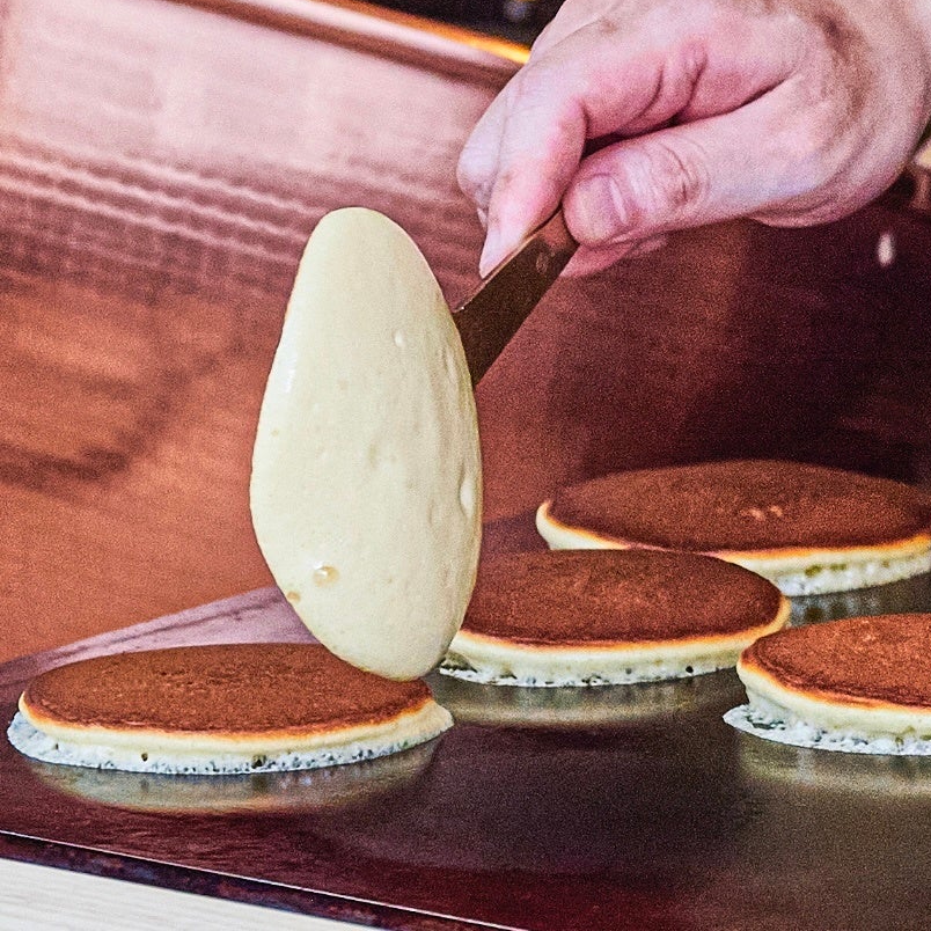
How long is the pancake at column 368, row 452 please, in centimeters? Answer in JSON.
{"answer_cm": 10}

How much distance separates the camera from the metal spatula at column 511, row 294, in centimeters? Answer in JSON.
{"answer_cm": 70}

